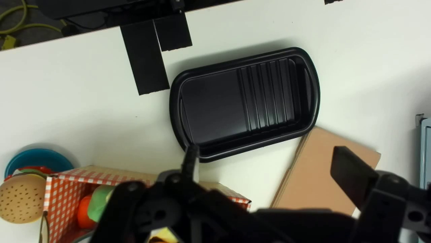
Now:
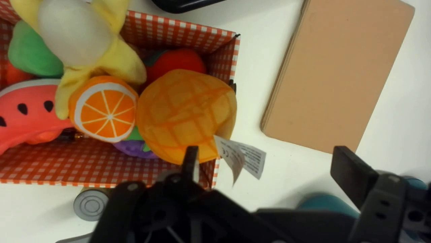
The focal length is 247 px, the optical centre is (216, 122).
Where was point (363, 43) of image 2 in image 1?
hidden
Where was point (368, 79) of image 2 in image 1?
[343, 203]
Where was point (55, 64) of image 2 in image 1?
hidden
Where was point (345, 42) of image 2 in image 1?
[327, 177]
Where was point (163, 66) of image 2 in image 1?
hidden
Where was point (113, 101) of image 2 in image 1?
out of view
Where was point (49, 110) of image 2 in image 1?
out of view
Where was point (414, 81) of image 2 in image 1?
hidden
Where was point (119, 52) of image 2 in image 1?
hidden
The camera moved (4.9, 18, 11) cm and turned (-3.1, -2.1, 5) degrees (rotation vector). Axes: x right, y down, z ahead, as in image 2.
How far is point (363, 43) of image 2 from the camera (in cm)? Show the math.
In image 1: hidden, so can't triangulate
Depth ~ 37.4 cm
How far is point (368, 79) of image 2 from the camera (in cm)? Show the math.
In image 1: (343, 203)
Lens distortion: small
Corrected for the turn = (343, 203) rotated by (3.1, 2.1, -5) degrees = (359, 178)
Parallax in y = 178 - 79 = 99 px
Pixels from centre = 178 - 122 = 56 px
Depth = (focal length * move down - pixels from centre * move ahead) / parallax = (247 * 18 - 56 * 11) / 99 = (4446 - 616) / 99 = 3830 / 99 = 38.7 cm
